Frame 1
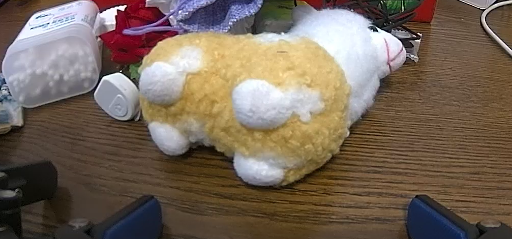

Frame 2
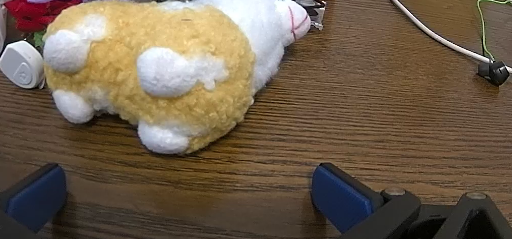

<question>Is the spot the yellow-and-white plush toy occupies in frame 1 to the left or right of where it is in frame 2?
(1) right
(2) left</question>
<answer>1</answer>
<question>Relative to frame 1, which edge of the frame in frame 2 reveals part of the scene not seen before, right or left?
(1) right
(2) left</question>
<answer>1</answer>
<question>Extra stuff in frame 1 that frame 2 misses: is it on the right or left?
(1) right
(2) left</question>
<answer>2</answer>
